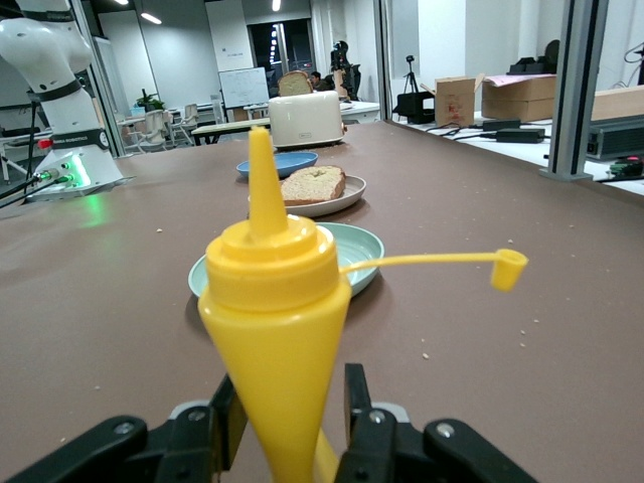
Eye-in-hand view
The yellow squeeze bottle located at (276, 303) lies at roughly 9.7 centimetres from the camera.
Seen from the camera, the point at (104, 134) lies at a depth of 103.1 centimetres.
In camera coordinates, the point at (225, 348) has a depth of 10.5 centimetres.
Straight-line distance, the yellow squeeze bottle located at (276, 303) to the point at (168, 391): 22.0 centimetres.
Measured from the camera, the point at (416, 218) is 53.8 centimetres away.
The distance from the camera to the point at (432, 112) comes out to 156.8 centimetres.
Measured from the camera, the closer of the point at (470, 172) and the point at (237, 327) is the point at (237, 327).
From the viewpoint of this photo, the point at (168, 391) is 27.2 centimetres away.
